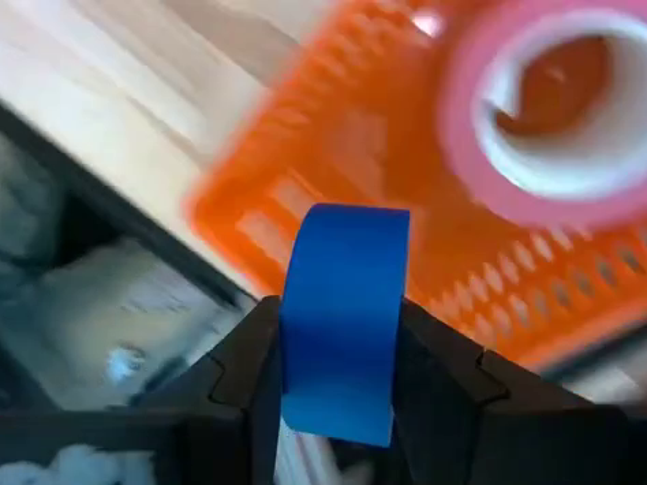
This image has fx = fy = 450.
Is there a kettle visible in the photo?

No, there is no kettle visible in the photo.

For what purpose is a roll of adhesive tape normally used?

It is normally used for sticking, sealing or binding things together.

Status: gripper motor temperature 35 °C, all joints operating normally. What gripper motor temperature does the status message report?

35 °C

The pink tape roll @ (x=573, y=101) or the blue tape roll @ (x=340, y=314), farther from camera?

the pink tape roll

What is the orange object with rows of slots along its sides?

It is a plastic basket.

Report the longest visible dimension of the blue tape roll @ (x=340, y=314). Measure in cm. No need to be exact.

5 centimeters

